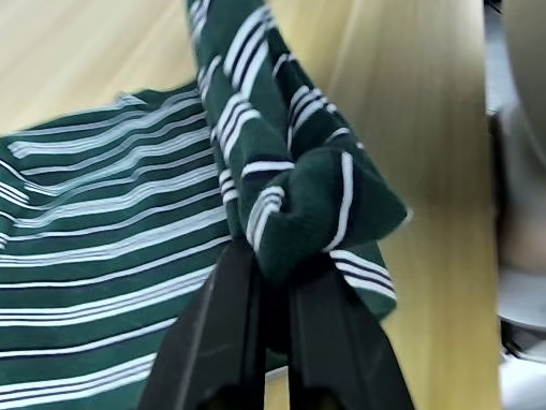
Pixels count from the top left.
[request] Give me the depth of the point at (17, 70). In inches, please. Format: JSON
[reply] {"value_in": 14.7}
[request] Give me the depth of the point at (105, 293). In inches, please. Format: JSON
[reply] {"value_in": 6.9}
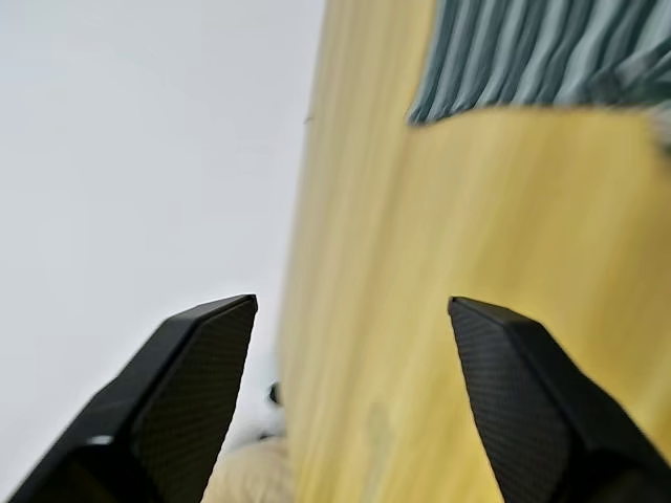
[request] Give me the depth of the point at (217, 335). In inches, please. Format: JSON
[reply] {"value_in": 3.0}
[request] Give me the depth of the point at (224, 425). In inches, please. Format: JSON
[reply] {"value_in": 3.1}
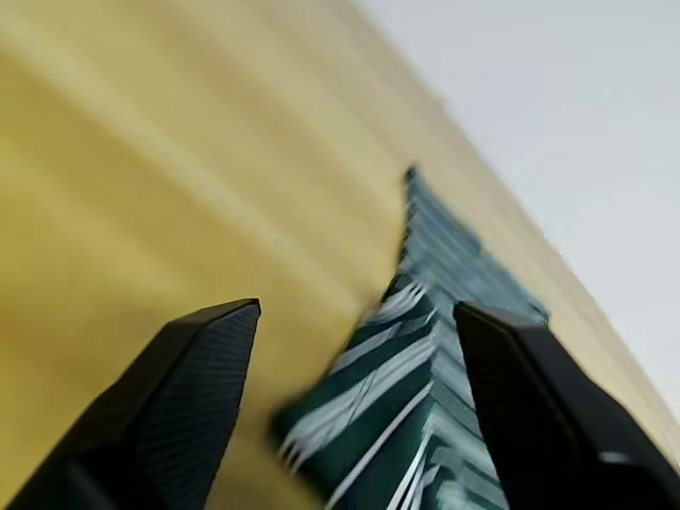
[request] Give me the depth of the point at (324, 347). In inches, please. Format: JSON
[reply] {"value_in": 6.1}
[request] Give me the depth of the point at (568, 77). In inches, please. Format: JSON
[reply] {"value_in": 22.0}
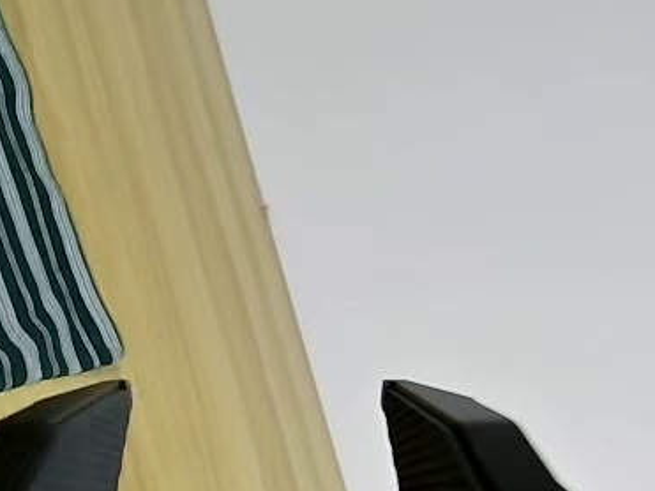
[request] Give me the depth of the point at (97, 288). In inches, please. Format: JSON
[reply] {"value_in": 12.6}
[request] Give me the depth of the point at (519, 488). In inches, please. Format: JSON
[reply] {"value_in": 2.5}
